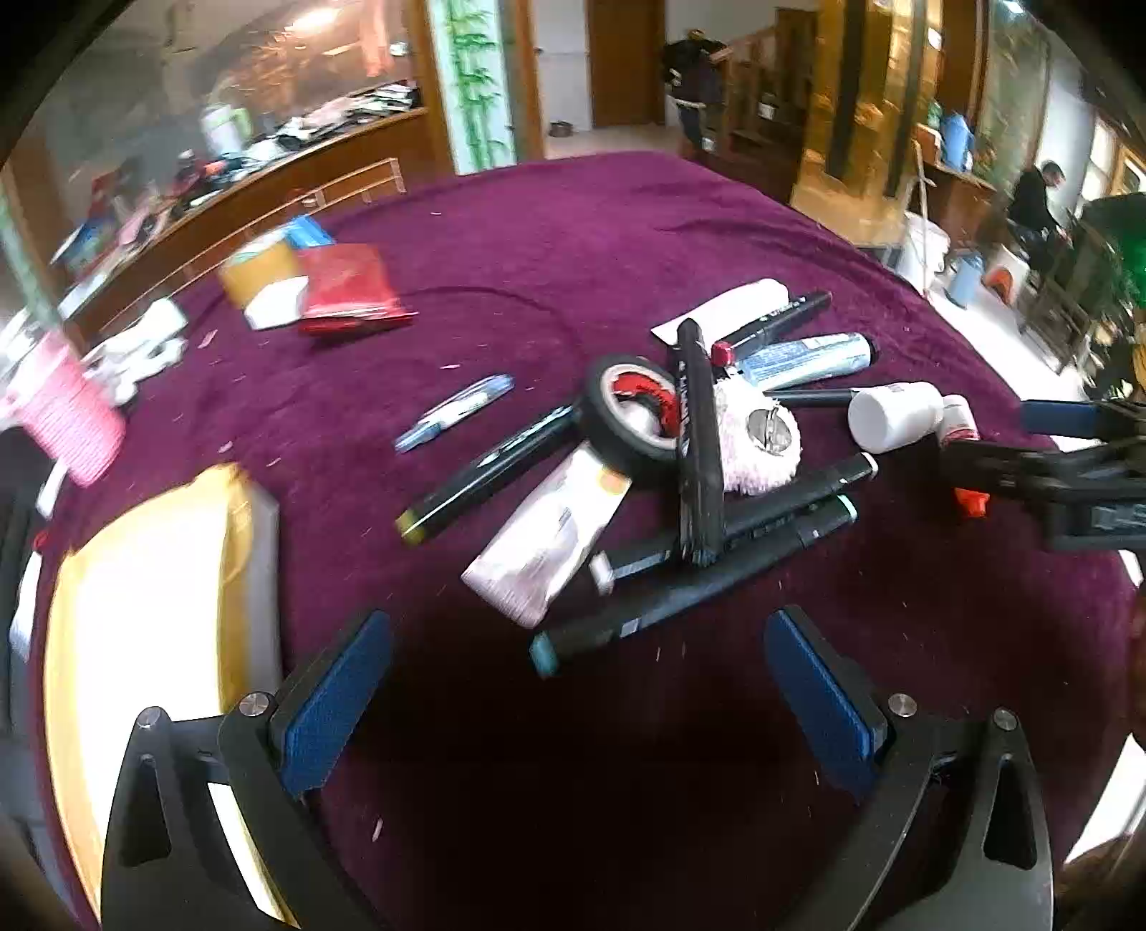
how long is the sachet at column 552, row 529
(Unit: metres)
0.07 metres
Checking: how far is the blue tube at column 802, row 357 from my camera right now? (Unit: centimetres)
22 centimetres
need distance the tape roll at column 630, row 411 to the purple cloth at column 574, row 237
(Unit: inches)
10 inches
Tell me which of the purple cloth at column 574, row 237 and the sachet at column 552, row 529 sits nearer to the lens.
The sachet
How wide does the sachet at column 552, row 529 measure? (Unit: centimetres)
3 centimetres
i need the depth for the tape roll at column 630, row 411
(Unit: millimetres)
183 millimetres
